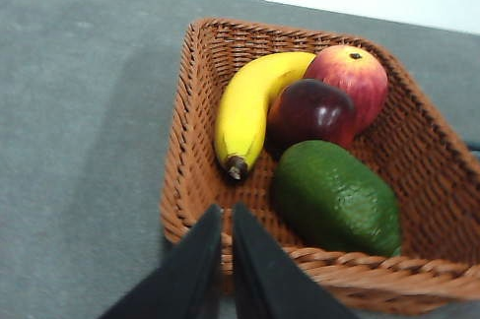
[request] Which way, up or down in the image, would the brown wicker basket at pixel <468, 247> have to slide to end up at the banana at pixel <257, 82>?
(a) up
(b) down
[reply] (a) up
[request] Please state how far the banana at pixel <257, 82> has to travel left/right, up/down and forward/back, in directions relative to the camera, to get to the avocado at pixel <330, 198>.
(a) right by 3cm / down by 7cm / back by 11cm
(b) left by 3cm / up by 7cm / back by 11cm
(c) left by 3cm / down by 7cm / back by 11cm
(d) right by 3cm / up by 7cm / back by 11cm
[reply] (a) right by 3cm / down by 7cm / back by 11cm
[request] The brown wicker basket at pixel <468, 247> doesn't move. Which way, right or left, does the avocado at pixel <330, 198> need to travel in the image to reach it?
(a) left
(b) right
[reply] (b) right
